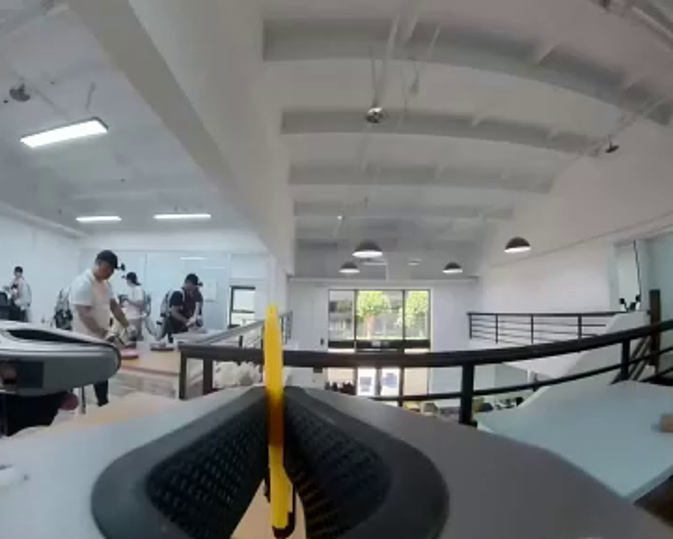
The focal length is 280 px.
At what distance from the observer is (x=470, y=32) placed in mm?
2155

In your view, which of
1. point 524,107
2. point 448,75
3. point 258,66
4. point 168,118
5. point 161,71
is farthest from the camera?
point 524,107

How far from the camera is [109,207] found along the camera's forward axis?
511.4 centimetres

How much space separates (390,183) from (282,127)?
243.8cm

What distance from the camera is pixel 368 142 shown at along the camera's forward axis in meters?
4.233

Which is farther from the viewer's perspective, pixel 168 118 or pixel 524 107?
pixel 524 107

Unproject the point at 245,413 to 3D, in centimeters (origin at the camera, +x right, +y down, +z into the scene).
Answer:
(-3.0, 5.2, 9.2)

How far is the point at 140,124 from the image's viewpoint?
302.9 cm

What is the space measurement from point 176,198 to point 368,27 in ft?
16.436

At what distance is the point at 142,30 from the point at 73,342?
1110mm

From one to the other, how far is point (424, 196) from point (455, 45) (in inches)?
155.54

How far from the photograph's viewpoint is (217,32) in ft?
3.953

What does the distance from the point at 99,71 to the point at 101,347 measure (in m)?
3.707

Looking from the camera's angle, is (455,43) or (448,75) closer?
(455,43)

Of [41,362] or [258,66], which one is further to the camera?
[258,66]

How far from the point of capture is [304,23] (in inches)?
79.47

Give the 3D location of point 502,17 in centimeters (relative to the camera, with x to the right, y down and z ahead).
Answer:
(166.8, -222.9, 193.3)

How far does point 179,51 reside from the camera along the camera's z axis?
34.66 inches

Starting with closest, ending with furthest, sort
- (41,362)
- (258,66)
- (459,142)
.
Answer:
(41,362) → (258,66) → (459,142)

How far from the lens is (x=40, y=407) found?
5.03 inches

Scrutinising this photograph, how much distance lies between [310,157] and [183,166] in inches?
92.22

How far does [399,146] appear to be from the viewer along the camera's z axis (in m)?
4.412

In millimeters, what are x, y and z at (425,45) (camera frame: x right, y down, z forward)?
(979, -2146, 2307)
